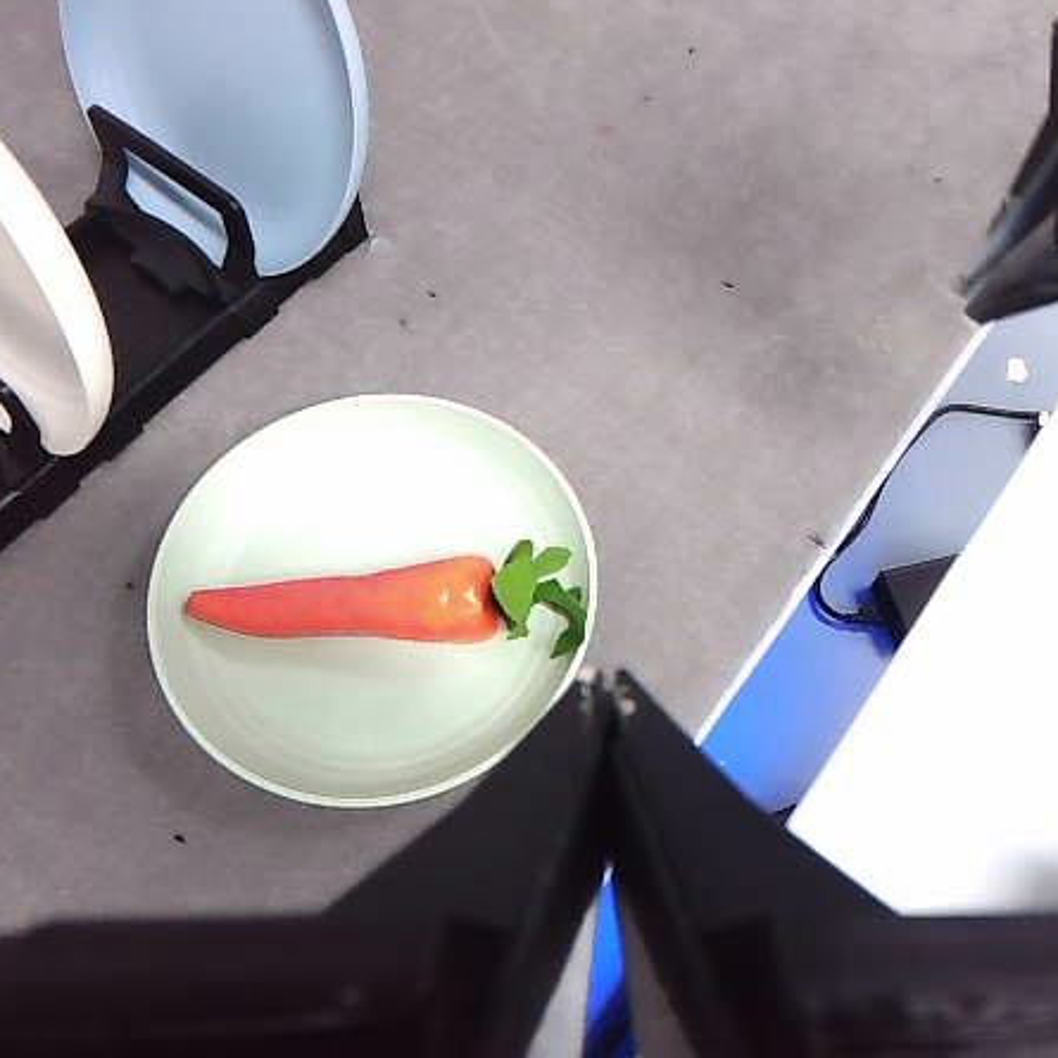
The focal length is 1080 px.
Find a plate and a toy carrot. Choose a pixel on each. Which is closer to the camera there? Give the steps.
Plate: pixel (357, 486), depth ≈ 52.6 cm
Toy carrot: pixel (448, 600), depth ≈ 47.4 cm
Compare the depths: 47.4 < 52.6
Closer to the camera: toy carrot
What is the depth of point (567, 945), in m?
0.099
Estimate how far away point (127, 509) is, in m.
0.528
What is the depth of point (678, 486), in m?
0.550
